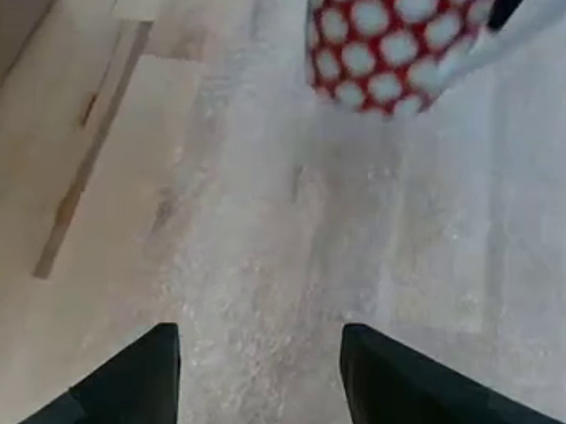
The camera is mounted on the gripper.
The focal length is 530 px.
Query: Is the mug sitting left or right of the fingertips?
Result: Right, judging by the image.
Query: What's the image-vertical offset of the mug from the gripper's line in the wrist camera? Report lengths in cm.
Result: Nudge it 7.6 cm up.
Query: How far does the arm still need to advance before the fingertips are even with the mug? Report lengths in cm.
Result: Approximately 12.6 cm.
